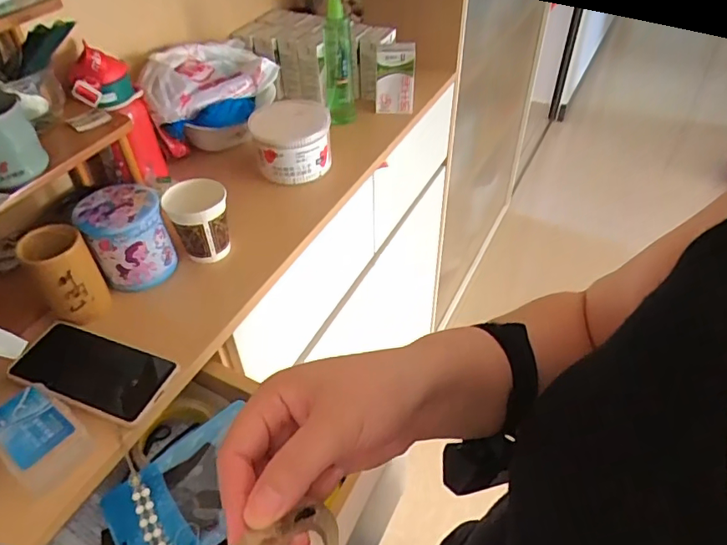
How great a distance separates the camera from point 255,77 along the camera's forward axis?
31.05 inches

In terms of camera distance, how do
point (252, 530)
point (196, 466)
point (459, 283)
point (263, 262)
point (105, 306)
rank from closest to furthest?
point (252, 530), point (196, 466), point (105, 306), point (263, 262), point (459, 283)

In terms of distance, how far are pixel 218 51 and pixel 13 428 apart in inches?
22.10

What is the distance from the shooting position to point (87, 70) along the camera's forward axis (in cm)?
64.6

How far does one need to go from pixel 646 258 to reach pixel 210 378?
17.94 inches

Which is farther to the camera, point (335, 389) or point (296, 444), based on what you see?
point (335, 389)

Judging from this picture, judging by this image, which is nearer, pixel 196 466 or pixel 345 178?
pixel 196 466

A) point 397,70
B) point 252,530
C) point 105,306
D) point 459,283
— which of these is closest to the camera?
point 252,530

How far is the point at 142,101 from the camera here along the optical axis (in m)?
0.698

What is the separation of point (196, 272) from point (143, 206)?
108 millimetres

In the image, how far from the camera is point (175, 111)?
2.379 ft

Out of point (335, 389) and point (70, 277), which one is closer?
point (335, 389)

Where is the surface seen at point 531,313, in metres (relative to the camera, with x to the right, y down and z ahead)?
(0.143, 0.035, 0.445)

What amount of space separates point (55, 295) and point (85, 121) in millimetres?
217

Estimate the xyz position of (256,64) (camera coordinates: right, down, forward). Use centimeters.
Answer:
(-15.8, -30.9, 78.1)

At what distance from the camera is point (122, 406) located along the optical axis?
0.860 metres

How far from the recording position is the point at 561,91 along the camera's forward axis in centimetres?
254.4

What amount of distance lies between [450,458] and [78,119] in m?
0.569

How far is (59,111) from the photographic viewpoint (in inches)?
23.73

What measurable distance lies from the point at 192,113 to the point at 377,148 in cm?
28.0

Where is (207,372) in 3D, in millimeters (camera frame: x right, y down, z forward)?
(-177, 113, 597)

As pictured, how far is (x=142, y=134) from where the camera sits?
28.58 inches

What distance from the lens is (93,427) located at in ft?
1.578
